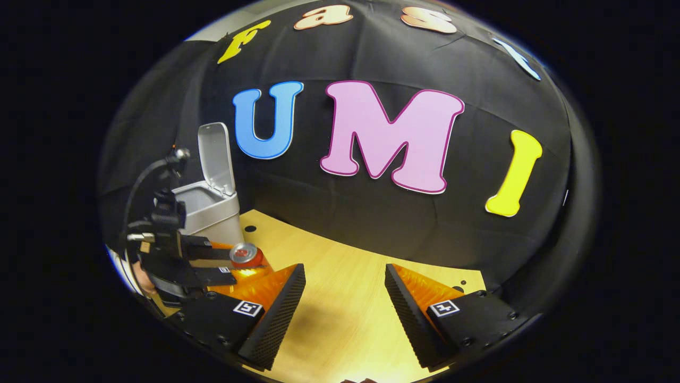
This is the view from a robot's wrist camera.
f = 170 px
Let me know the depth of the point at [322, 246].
59.4 centimeters.
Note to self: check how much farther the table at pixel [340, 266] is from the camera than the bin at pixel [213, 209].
22.3 centimeters.
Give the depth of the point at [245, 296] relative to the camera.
7.9 centimeters.
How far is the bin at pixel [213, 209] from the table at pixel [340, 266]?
41.7 centimeters.
